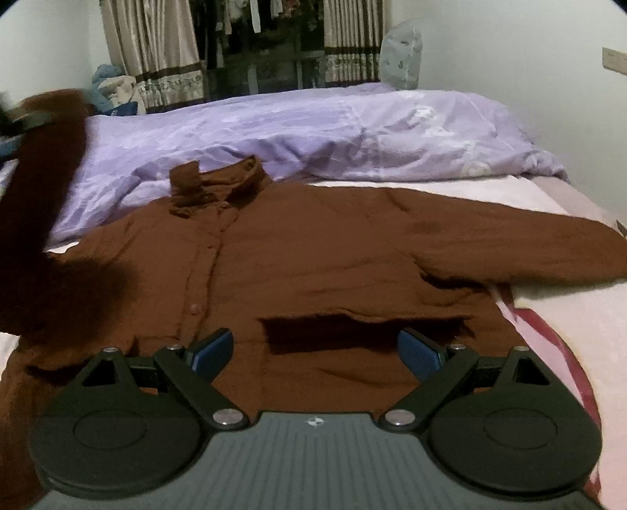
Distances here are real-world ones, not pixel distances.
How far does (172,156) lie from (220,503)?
23.45 inches

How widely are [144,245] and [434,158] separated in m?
0.506

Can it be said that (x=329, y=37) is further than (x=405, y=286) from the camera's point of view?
Yes

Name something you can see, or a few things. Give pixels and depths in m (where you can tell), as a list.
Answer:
- duvet [313, 133]: 0.516 m
- pale bedsheet [579, 314]
- brown jacket [313, 251]: 0.315 m

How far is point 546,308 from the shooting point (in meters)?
0.250

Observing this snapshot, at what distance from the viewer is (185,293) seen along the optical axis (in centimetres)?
26.9

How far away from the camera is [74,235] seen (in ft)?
1.432

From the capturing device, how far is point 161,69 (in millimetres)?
1689

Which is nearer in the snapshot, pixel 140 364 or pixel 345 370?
pixel 140 364

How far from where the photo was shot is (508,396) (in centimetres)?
5.4

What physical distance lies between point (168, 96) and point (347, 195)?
2.222 metres

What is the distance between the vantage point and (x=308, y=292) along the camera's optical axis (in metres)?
0.271

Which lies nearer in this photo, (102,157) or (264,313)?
(264,313)

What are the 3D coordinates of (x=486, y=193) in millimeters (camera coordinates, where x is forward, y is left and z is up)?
(454, -311, 123)

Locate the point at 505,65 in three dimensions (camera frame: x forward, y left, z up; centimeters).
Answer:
(104.7, -102.5, 105.2)

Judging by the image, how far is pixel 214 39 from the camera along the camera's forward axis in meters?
2.348

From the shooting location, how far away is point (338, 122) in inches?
23.77

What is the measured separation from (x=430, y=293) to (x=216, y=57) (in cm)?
350.6
